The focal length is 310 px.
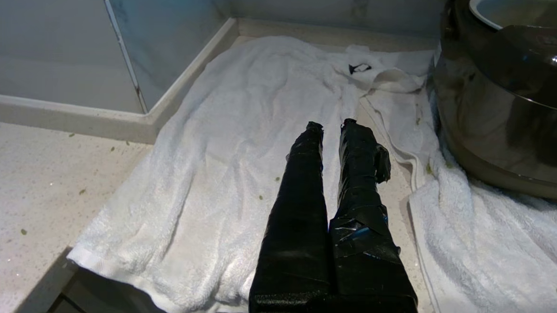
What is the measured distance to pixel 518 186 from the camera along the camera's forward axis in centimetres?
36.1

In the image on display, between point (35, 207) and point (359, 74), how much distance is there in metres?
0.54

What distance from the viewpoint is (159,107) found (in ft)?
1.58

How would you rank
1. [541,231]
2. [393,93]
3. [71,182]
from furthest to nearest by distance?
[393,93] → [71,182] → [541,231]

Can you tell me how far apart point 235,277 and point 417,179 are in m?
0.27

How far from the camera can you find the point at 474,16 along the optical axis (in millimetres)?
415

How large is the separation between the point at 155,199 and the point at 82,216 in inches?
3.64

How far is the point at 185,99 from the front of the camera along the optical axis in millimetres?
537

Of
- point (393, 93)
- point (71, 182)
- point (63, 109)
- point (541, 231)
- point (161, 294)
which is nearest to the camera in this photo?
point (161, 294)

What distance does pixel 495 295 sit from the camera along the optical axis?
1.001ft

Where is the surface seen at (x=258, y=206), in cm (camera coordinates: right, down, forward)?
(-2.5, 6.3, 39.5)

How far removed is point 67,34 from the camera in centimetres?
39.7

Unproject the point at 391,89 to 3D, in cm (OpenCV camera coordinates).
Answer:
(20.9, -12.5, 58.0)

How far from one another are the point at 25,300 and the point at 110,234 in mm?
97

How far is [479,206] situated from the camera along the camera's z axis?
38.5cm

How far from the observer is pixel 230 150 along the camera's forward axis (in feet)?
1.53

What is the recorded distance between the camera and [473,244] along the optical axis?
1.137 feet

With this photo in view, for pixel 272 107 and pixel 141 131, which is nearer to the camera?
pixel 141 131

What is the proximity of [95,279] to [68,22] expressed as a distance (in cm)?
30.7

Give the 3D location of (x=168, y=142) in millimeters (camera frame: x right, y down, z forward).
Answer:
(-161, -20, 462)

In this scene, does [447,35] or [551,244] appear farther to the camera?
[447,35]

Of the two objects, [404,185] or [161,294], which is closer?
[161,294]

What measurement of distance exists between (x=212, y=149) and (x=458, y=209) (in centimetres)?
33.9
